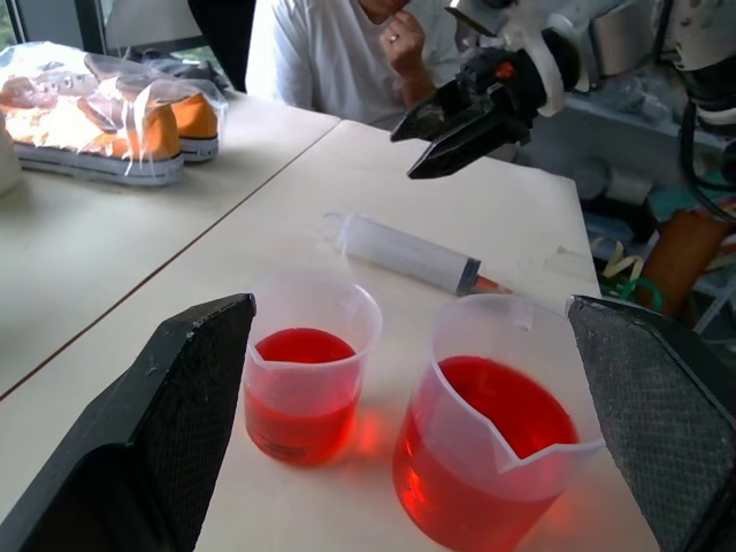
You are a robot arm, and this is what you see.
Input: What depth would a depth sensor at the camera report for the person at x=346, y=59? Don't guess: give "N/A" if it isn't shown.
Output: around 0.919 m
